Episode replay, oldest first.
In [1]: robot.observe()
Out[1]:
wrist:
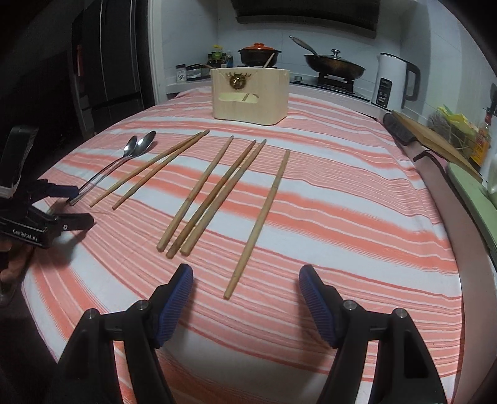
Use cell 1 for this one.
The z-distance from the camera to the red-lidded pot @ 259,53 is 72.2 cm.
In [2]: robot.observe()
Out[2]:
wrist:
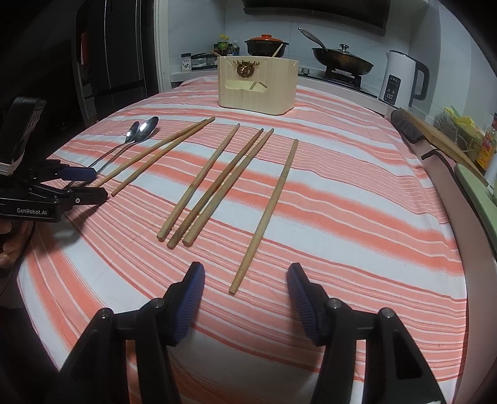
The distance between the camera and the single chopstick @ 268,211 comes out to 16.3 cm.
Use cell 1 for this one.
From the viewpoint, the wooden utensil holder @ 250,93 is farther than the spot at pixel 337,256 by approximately 18.7 cm.
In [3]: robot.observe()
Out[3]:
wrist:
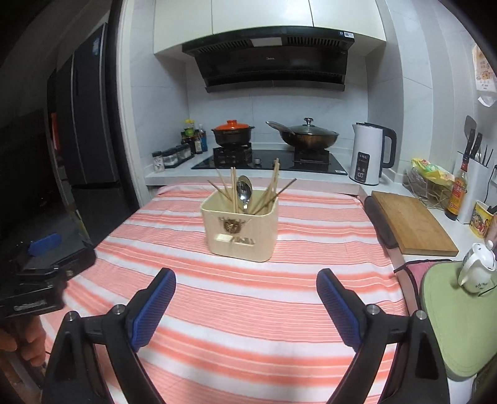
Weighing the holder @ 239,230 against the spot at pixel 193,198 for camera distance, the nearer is the holder @ 239,230.
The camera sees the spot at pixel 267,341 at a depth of 26.2 cm.
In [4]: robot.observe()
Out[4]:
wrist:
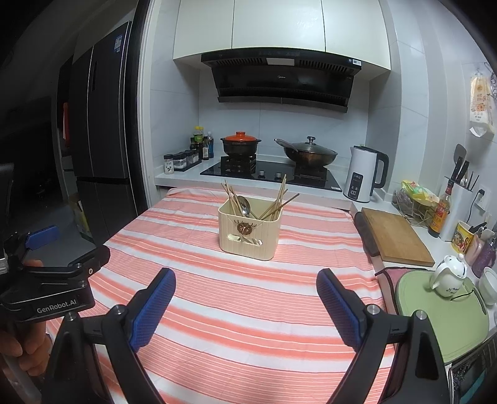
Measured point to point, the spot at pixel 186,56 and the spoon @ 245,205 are 101.2 cm apart.
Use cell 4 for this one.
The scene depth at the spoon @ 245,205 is 57.7 cm.
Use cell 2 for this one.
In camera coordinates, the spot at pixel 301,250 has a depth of 13.7 cm.
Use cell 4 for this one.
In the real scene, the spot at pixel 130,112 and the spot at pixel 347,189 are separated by 113.6 cm, point to point.
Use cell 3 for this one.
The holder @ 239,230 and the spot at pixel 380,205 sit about 42.9 cm from each other.
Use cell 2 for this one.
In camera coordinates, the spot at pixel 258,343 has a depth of 9.1 cm.
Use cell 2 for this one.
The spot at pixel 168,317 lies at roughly 6.4 cm from the camera.
